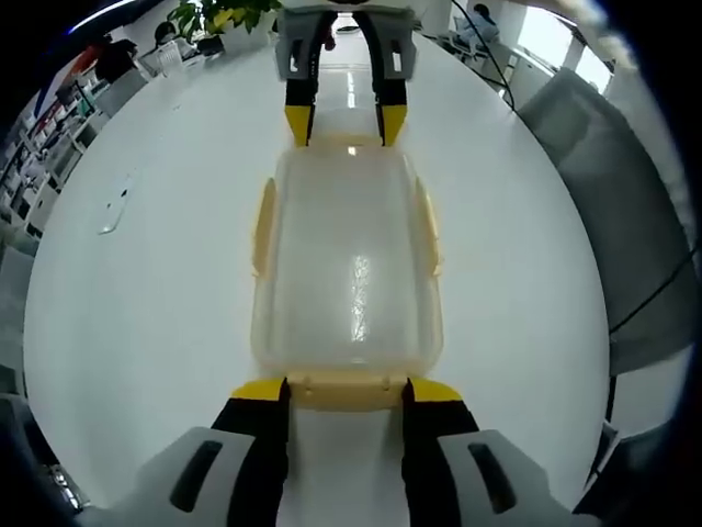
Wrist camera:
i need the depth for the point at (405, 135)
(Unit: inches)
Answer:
It's 7.9 inches away.
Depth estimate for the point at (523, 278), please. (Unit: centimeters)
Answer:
The camera is 14.9 centimeters from the point at (523, 278).
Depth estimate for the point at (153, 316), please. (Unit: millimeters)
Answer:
I'd estimate 135 millimeters.
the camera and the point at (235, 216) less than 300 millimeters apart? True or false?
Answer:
true
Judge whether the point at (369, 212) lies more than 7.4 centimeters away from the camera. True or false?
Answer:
true
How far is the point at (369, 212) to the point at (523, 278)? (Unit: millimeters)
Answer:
approx 137 millimeters
